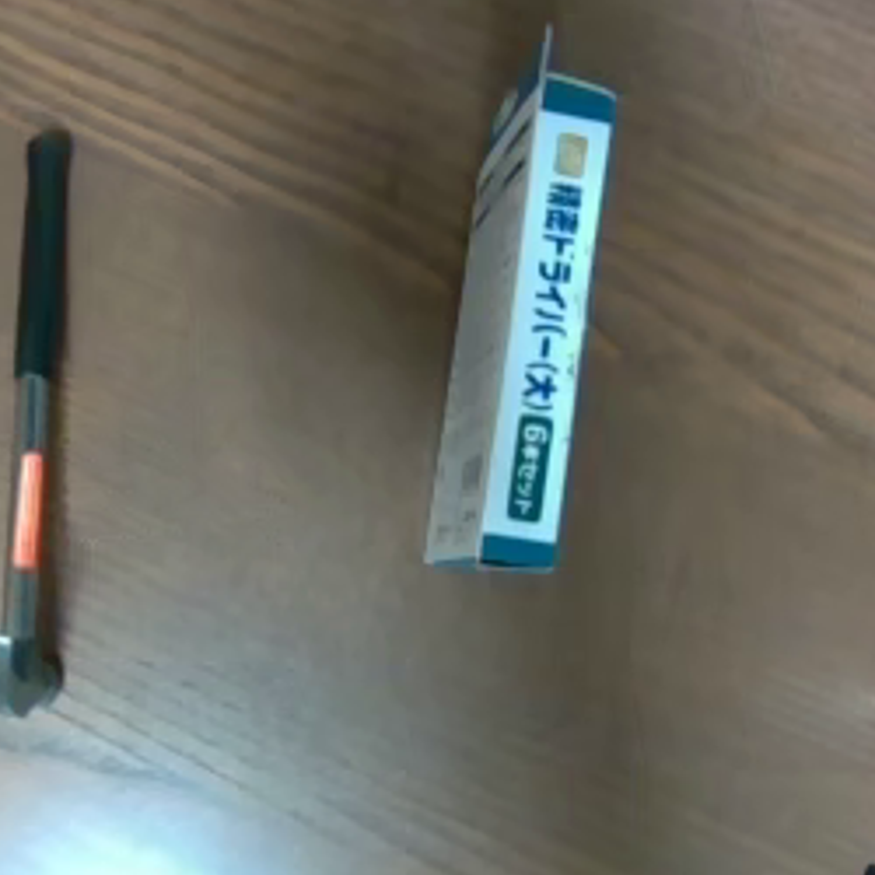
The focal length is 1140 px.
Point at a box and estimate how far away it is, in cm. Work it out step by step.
Position in the image: (540, 201)
Opposite edges: (489, 564), (557, 75)
Apparent size = sqrt((557 - 489)^2 + (564 - 75)^2) = 494 px
Physical size ≈ 13.3 cm
Depth = focal length * physical size / apparent size = 1140 * 13.3 / 494 = 30.7 cm
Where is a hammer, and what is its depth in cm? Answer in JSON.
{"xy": [8, 677], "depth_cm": 32.5}
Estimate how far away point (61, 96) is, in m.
0.382
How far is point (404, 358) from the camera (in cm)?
37.9
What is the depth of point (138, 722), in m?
0.367
